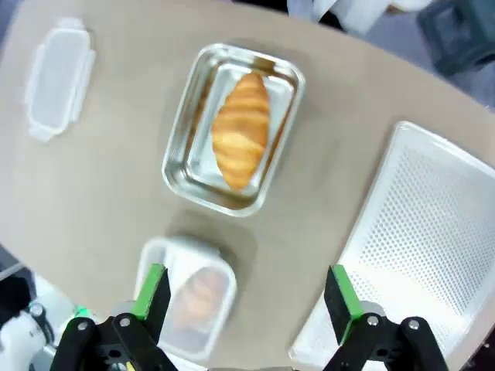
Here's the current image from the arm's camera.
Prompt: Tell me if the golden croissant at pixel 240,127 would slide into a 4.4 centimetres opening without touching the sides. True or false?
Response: False.

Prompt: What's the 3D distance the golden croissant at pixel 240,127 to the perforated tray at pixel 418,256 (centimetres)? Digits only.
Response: 31.6

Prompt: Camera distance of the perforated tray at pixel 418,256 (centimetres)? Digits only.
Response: 35.5

